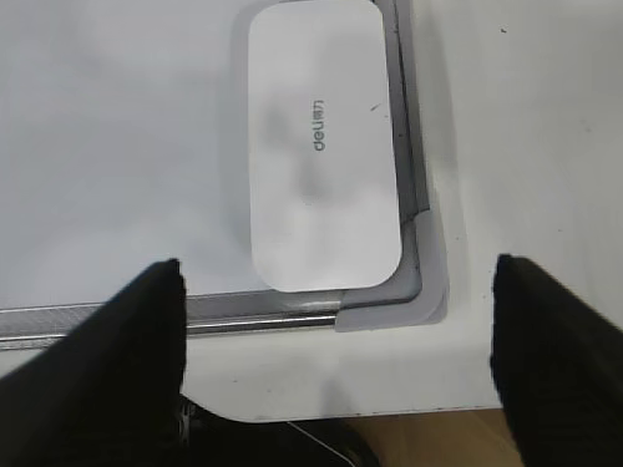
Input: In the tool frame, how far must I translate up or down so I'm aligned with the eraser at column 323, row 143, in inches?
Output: down 0.8
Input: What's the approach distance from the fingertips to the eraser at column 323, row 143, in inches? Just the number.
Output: 5.2
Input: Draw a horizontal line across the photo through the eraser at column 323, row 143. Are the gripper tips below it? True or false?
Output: true
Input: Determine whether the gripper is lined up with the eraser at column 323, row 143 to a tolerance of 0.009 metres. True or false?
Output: false
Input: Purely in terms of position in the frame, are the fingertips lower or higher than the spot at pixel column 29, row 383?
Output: higher
